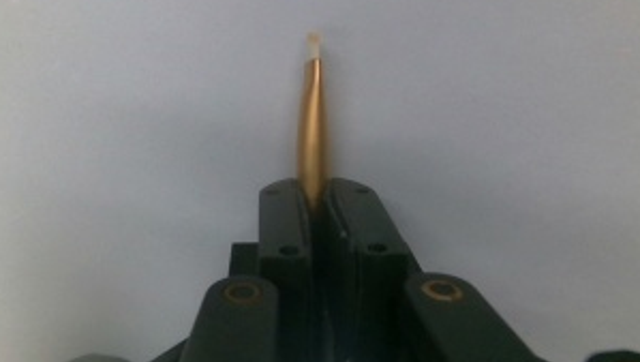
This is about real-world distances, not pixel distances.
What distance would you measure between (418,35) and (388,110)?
18 millimetres

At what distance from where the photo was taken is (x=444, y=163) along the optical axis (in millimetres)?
109

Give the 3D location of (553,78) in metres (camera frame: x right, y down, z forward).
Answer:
(0.051, -0.022, 0.108)

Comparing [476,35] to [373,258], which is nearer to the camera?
[373,258]

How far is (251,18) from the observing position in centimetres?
10.6

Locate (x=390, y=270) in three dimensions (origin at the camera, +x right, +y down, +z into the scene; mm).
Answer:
(11, 14, 72)

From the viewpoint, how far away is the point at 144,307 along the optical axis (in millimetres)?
110

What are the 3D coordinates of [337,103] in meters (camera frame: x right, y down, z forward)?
(0.004, -0.018, 0.107)

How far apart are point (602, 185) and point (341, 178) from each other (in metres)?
0.058

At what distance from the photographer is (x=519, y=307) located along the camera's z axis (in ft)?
0.363

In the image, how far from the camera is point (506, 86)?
108 mm

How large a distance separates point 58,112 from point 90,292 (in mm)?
45

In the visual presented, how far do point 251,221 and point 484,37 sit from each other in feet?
0.218

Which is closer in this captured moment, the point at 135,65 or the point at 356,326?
the point at 356,326

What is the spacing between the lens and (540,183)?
4.30 inches

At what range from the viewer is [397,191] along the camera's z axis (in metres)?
0.109

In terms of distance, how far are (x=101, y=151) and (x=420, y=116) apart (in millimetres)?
75

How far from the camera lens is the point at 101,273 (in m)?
0.109

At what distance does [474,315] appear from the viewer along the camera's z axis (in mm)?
63

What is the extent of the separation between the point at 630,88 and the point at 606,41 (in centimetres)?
1.1
